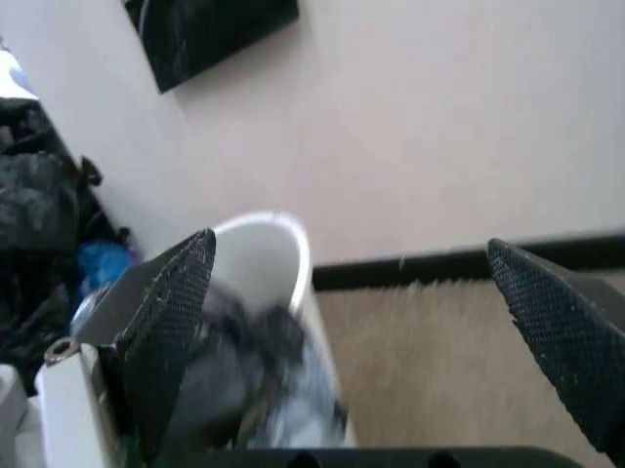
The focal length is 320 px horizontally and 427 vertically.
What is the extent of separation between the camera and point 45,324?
2.165 ft

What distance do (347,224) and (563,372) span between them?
53.8cm

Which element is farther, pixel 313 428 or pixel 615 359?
pixel 313 428

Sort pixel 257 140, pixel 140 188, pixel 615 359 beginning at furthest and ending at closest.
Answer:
pixel 140 188, pixel 257 140, pixel 615 359

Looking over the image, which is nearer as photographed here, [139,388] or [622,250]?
[139,388]

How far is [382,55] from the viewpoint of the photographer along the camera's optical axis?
45.9cm

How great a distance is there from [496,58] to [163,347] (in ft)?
1.573

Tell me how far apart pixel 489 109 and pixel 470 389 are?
0.988ft

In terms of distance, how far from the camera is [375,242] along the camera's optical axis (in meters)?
0.616

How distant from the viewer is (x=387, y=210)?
1.883ft

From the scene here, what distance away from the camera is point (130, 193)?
80.4 cm

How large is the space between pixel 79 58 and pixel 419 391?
814 mm

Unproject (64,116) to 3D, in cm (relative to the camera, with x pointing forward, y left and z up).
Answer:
(75.3, 59.0, 21.7)

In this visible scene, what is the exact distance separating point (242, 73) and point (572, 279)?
54.6 cm

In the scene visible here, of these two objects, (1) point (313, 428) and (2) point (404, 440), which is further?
(2) point (404, 440)

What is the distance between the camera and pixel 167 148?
2.260 ft

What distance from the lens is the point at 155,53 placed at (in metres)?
0.558

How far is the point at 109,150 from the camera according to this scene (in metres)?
0.754

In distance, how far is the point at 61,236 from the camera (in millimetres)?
741

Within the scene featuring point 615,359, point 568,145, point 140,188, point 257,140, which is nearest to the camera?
point 615,359

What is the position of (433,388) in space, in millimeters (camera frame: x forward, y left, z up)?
(474, -185, -172)

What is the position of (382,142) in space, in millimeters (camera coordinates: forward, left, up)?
(519, -119, 116)

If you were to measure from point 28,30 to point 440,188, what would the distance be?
872mm
